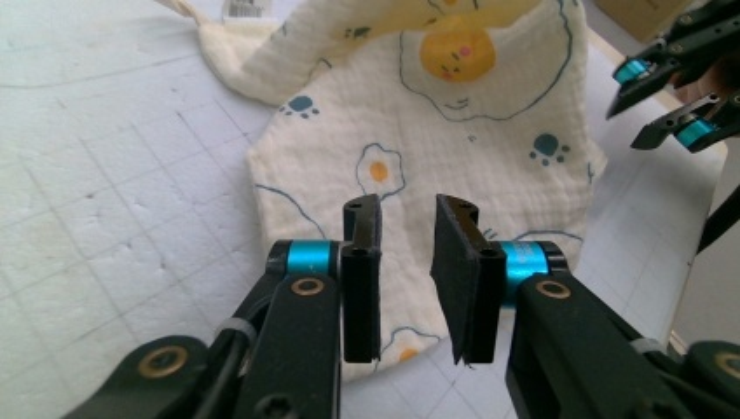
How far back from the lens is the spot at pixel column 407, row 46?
around 21 cm
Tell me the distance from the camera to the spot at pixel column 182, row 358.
around 6 cm
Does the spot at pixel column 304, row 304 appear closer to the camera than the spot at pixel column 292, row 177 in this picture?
yes
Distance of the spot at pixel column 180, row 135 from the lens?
around 17 cm
